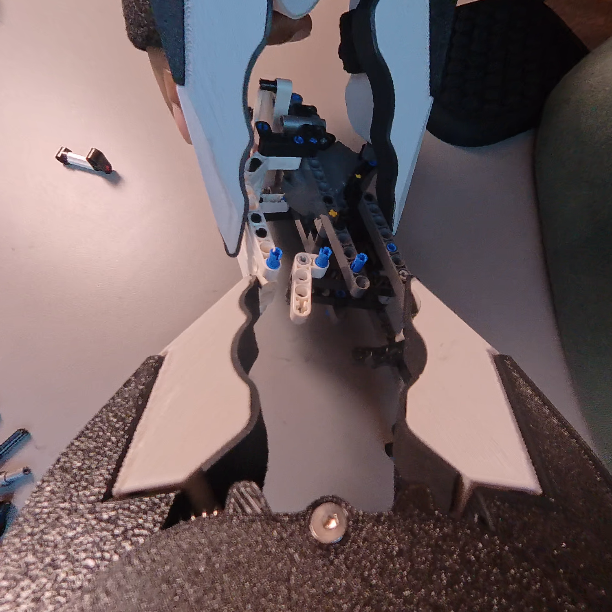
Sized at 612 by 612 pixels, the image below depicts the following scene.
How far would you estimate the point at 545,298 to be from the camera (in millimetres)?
216

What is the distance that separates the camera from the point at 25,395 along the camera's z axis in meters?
0.188

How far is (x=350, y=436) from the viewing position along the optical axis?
18.5cm

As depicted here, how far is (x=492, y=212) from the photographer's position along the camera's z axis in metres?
0.237

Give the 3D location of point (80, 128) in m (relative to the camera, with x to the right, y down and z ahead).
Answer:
(-0.149, -0.120, 0.243)

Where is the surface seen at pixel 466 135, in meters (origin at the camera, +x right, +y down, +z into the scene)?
(0.127, -0.133, 0.246)

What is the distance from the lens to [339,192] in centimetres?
18.1

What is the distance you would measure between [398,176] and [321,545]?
145 millimetres

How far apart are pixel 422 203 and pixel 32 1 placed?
33.0 cm

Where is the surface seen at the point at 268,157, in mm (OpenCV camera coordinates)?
(-17, -74, 168)

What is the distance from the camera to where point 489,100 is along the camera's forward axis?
0.244 meters

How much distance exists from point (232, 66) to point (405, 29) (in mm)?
66

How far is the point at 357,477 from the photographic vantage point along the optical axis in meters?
0.178

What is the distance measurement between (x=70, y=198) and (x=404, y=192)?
207 millimetres

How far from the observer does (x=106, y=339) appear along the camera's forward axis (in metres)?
0.199

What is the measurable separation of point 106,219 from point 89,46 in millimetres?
148

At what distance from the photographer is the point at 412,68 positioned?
0.129 meters

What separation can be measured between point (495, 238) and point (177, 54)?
21.8 centimetres
